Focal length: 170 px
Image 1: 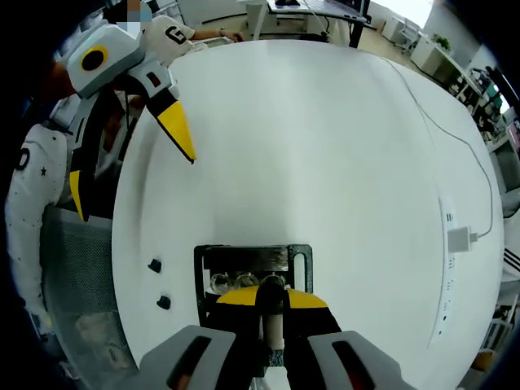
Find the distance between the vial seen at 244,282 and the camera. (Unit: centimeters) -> ~13.4 centimeters
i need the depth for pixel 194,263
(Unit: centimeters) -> ~18.6 centimeters
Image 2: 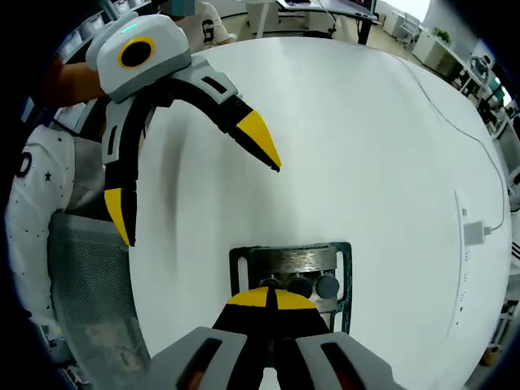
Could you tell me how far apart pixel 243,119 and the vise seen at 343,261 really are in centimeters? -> ~17.6 centimeters
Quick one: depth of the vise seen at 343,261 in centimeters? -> ~16.7 centimeters
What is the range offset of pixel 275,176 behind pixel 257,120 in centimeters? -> ~8.1 centimeters
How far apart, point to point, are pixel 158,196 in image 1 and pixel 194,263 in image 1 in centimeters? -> ~11.0 centimeters
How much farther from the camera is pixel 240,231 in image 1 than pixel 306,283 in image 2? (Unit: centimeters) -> 8.2 centimeters
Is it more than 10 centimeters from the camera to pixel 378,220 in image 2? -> Yes
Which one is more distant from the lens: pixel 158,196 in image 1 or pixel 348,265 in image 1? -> Pixel 158,196 in image 1
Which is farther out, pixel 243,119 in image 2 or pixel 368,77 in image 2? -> Pixel 368,77 in image 2
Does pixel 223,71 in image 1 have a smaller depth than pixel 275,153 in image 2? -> No
